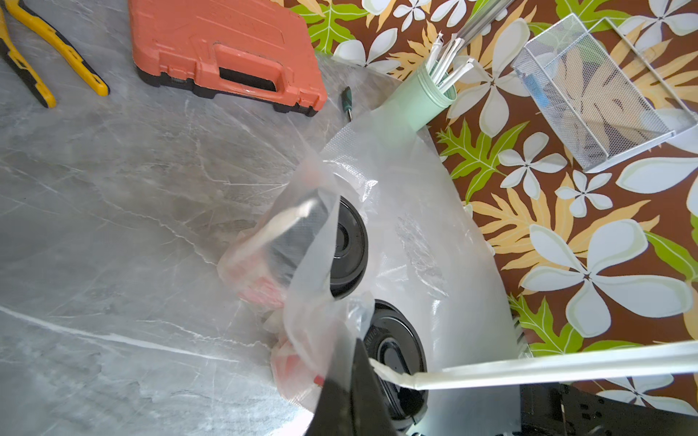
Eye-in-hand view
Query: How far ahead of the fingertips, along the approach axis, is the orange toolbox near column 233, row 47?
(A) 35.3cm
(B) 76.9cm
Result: A
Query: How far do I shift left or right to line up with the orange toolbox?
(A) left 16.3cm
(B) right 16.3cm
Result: A
